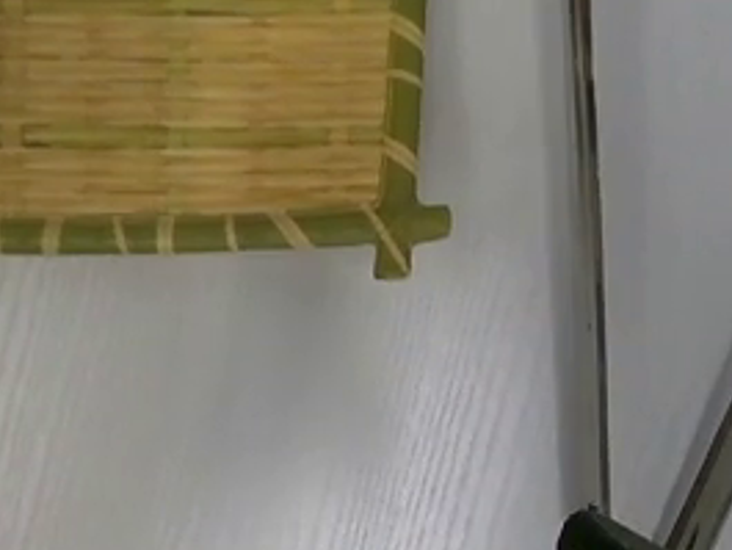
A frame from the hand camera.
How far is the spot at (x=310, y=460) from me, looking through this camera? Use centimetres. 29.0 cm.
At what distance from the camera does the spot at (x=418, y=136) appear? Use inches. 10.7 in.
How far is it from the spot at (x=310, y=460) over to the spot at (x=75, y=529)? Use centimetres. 6.7 cm.
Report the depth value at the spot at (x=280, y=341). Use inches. 11.4 in.
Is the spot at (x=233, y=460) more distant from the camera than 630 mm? Nope.
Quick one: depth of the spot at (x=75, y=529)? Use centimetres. 28.4 cm.
